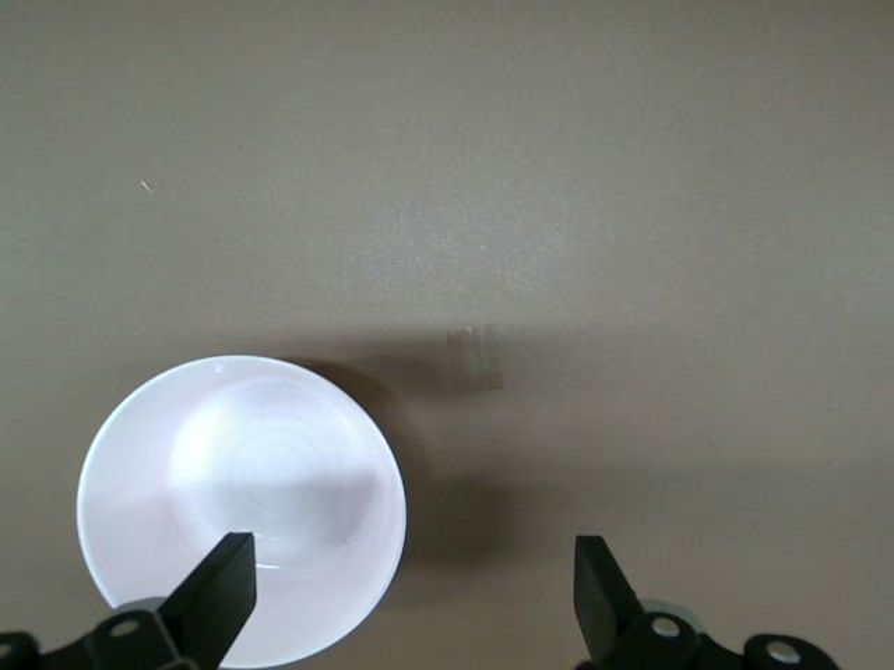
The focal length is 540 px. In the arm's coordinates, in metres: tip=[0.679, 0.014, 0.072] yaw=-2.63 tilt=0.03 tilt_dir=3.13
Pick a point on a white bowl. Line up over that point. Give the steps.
White bowl: pixel (228, 443)
Where the gripper would land: (423, 463)
Gap right in the image ≈ -0.085 m
Gap up in the image ≈ 0.012 m
Image right, in the arm's axes = (cos(yaw), sin(yaw)) = (cos(-2.63), sin(-2.63)) = (-0.872, -0.490)
Image up, in the arm's axes = (-sin(yaw), cos(yaw)) = (0.490, -0.872)
Move = gap right · image right + gap up · image up = -0.085 · (-0.872, -0.490) + 0.012 · (0.490, -0.872) = (0.080, 0.031) m
Goal = tip + move = (0.679, 0.014) + (0.080, 0.031) = (0.759, 0.045) m
Length of the move = √(0.080² + 0.031²) = 0.086 m
Already lined up (within 0.02 m)? 0.086 ≥ 0.02, so no
